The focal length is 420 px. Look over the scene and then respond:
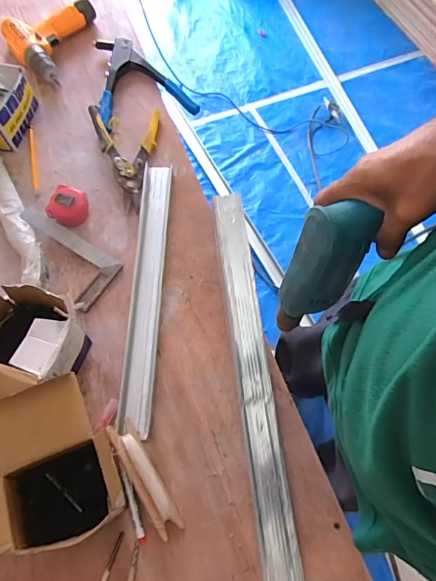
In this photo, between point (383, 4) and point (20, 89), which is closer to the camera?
point (20, 89)

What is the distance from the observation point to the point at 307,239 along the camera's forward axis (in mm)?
413

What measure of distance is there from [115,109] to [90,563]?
783mm

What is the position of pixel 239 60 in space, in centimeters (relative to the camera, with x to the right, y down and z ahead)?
(9.2, -100.7, 184.8)

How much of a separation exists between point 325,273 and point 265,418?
0.911ft

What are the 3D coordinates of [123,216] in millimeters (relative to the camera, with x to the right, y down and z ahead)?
(-169, -133, 757)

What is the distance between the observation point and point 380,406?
12.00 inches

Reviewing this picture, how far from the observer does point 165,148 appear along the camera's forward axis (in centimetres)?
80.6

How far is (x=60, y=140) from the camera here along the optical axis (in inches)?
32.42

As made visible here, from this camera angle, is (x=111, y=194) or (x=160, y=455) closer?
(x=160, y=455)

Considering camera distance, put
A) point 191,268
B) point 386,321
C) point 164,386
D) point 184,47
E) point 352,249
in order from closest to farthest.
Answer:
point 386,321, point 352,249, point 164,386, point 191,268, point 184,47

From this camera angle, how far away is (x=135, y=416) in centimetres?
61.4

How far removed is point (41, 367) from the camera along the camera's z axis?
0.554m

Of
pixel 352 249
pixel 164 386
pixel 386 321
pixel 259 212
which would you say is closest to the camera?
pixel 386 321

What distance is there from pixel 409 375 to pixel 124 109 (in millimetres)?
772

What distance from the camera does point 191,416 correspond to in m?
0.620

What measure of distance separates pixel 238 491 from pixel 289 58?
6.005 ft

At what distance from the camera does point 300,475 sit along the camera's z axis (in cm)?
58.6

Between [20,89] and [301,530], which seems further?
[20,89]

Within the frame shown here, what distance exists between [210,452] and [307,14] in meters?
2.027

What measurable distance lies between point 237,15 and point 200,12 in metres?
0.171

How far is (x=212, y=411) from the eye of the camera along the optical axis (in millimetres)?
625

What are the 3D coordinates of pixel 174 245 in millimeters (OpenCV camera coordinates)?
(-77, -78, 735)
